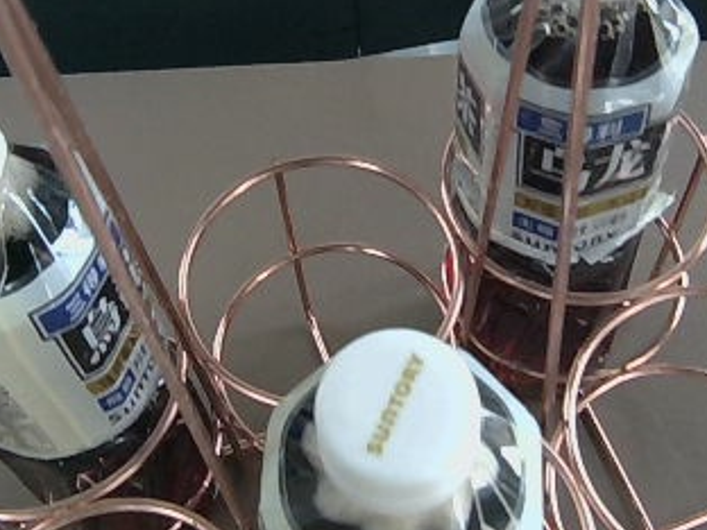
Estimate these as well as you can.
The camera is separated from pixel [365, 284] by 18 inches.
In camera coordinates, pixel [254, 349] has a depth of 17 inches.
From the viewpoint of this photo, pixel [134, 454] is 13 inches away.
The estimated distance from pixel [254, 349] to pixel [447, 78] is 6 inches.
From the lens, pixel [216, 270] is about 18 inches away.
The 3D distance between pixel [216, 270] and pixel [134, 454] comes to 6 inches.
